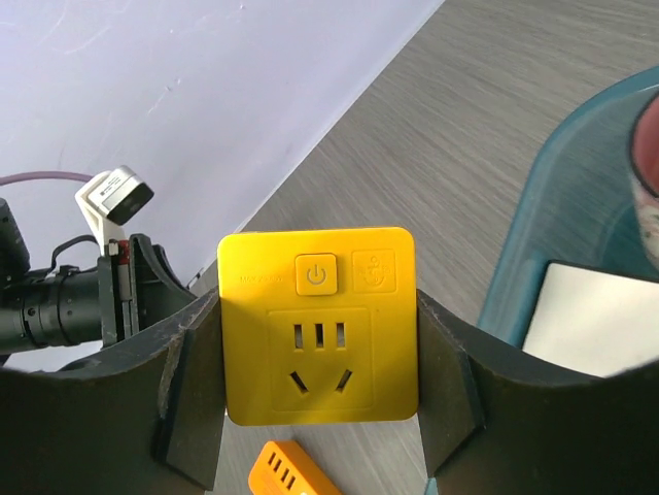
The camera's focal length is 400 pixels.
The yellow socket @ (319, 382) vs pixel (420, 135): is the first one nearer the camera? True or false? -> true
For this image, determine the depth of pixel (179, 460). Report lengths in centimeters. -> 8.6 cm
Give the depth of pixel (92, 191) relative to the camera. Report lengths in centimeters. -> 31.5 cm
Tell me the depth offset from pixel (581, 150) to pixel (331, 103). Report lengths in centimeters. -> 34.9 cm
